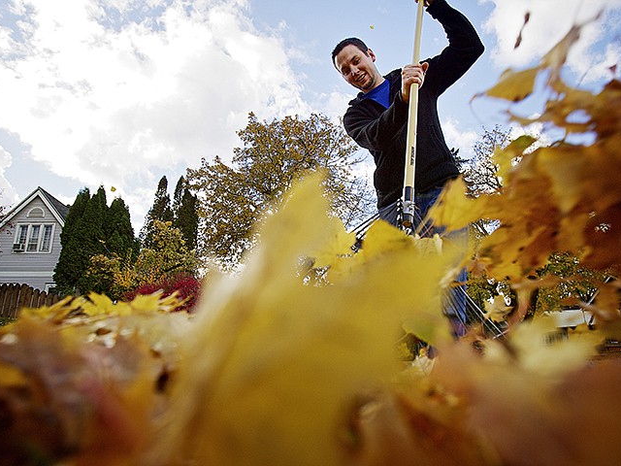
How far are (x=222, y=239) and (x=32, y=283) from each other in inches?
308

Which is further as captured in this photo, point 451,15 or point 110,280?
point 110,280

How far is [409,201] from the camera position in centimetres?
124

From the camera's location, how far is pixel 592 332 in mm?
282

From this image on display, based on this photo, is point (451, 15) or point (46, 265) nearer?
point (451, 15)

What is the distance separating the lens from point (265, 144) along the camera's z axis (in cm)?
1339

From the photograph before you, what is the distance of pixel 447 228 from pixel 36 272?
58.5 feet

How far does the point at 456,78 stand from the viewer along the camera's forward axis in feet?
7.95

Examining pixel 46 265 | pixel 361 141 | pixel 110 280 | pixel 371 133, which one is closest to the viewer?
pixel 371 133

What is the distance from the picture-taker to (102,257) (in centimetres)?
1176

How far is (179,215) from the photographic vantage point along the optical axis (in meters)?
20.2

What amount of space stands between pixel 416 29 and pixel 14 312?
43.1 ft

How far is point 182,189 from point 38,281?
30.2ft

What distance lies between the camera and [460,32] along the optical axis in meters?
2.32

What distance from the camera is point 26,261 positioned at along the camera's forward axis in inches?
595

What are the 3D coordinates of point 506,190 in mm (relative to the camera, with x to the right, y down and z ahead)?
(121, -26, 256)

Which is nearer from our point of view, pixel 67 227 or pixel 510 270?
pixel 510 270

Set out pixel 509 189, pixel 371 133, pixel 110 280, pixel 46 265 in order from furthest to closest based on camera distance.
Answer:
pixel 46 265
pixel 110 280
pixel 371 133
pixel 509 189

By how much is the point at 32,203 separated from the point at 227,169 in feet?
26.4

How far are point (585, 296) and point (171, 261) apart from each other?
32.0 ft

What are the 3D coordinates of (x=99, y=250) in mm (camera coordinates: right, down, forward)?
(-7071, 601, 13965)

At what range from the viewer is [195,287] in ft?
24.7

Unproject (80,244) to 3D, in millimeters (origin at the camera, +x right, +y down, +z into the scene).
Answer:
(-7661, 370, 13860)
